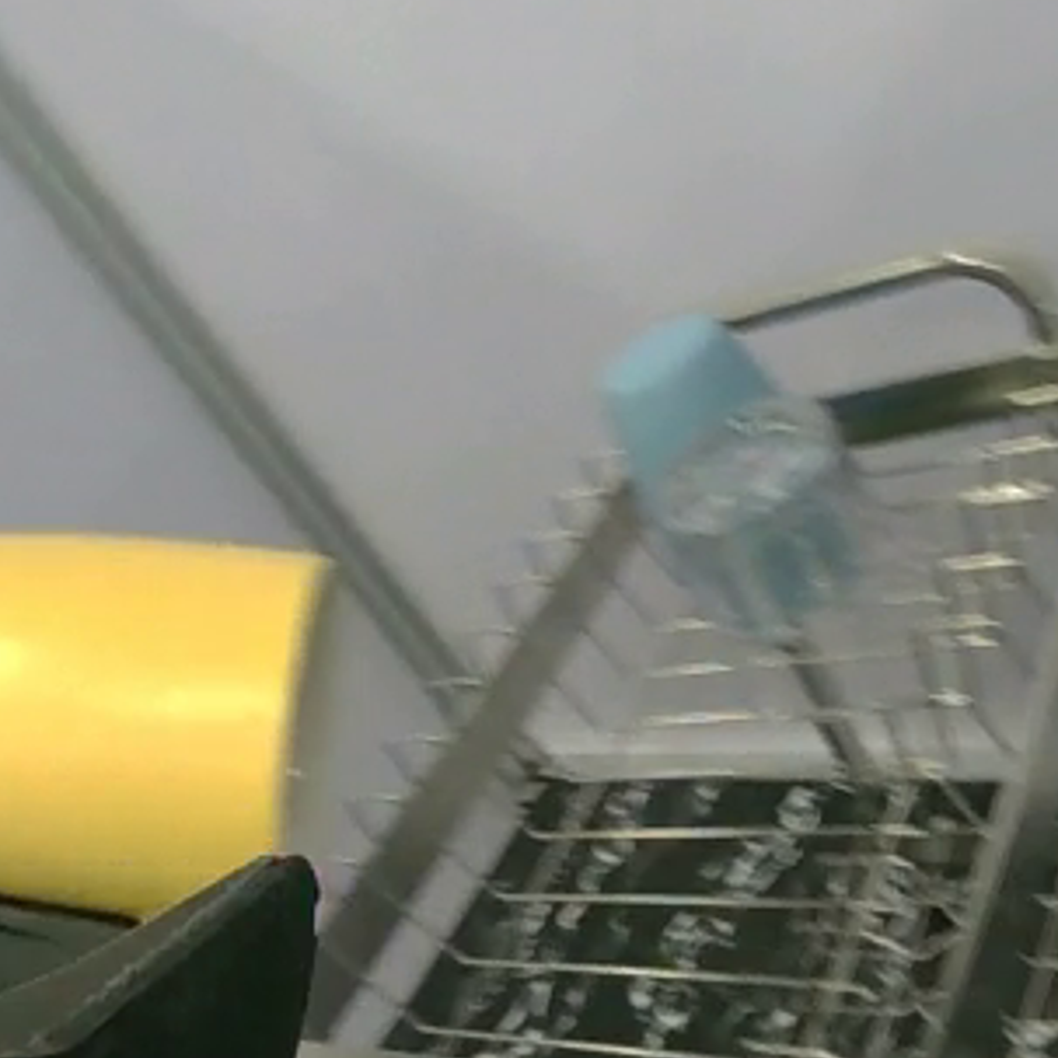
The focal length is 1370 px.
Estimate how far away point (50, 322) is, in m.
0.886
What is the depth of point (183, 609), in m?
0.255
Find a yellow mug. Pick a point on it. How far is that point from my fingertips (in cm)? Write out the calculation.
Where the fingertips would meet: pixel (688, 892), depth ≈ 14.9 cm
Yellow mug: pixel (43, 717), depth ≈ 24.5 cm
Ahead = object depth - fingertip depth = 24.5 - 14.9 = 9.6 cm
Right of the fingertips ≈ -11.7 cm
Down from the fingertips ≈ -1.9 cm
Total distance = √(ahead² + right² + down²) = √(9.6² + (-11.7)² + (-1.9)²) = 15.3 cm
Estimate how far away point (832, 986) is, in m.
0.837
